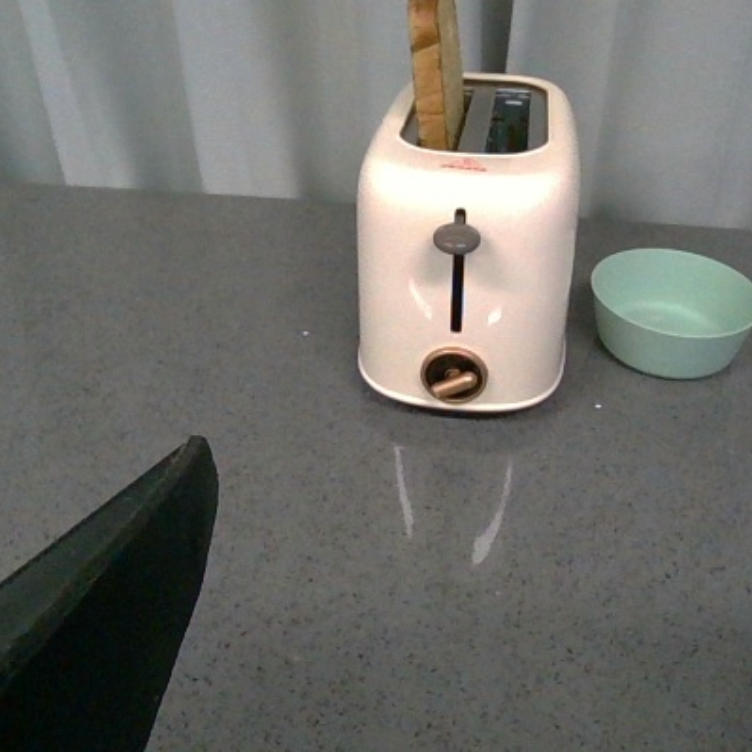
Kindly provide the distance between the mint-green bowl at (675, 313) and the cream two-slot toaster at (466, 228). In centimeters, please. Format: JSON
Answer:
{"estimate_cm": 26.3}
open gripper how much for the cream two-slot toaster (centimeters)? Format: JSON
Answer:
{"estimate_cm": 12.0}
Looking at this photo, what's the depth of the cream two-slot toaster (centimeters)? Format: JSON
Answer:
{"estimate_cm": 38.7}
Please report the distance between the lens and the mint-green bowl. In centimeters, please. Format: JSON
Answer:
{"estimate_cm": 58.4}
